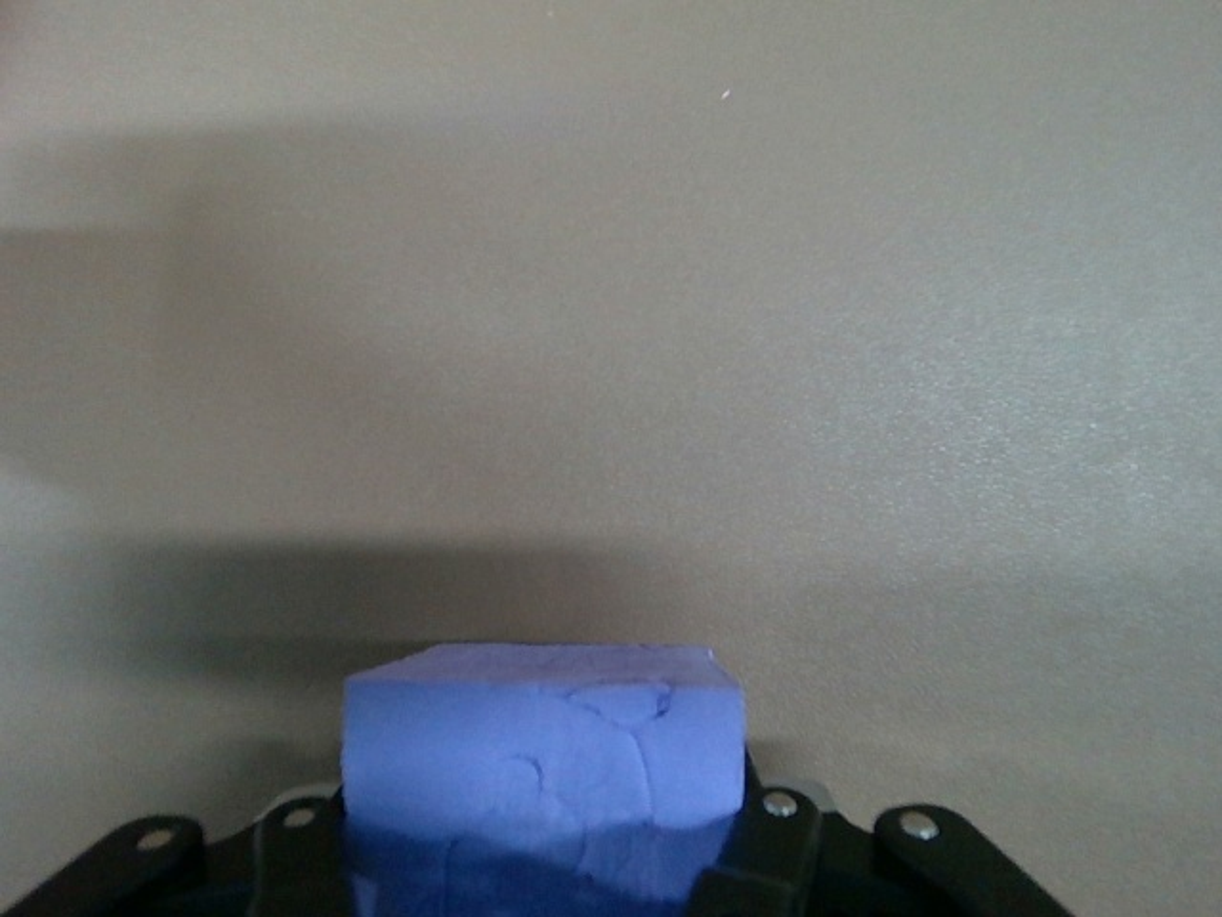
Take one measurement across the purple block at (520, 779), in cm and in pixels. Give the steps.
Real size ≈ 5.7 cm
Edges: (344, 779), (741, 779)
Size in the image = 741 - 344 = 397 px
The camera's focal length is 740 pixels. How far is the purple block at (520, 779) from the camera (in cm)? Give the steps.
Depth = focal length × real size / size in the image = 740 × 5.7 / 397 = 10.6 cm
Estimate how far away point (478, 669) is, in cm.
12.3
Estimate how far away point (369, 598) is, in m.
0.176
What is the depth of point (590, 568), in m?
0.171
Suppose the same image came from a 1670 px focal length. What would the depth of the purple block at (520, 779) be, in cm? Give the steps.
Depth = focal length × real size / size in the image = 1670 × 5.7 / 397 = 24.0 cm
